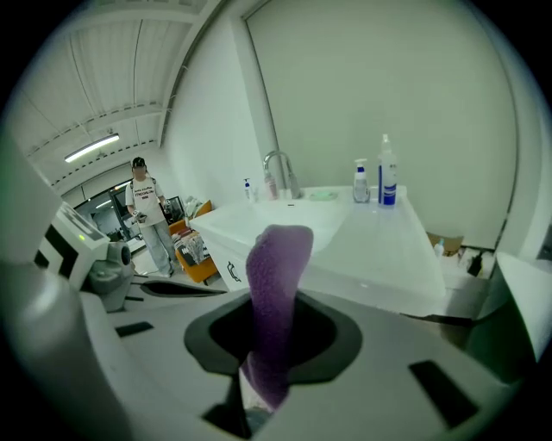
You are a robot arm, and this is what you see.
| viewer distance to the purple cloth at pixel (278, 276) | 8.3 cm |
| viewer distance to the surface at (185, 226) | 219.1 cm |
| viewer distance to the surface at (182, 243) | 101.3 cm |
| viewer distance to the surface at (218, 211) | 78.7 cm |
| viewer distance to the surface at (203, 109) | 96.6 cm |
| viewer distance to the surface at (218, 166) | 117.1 cm |
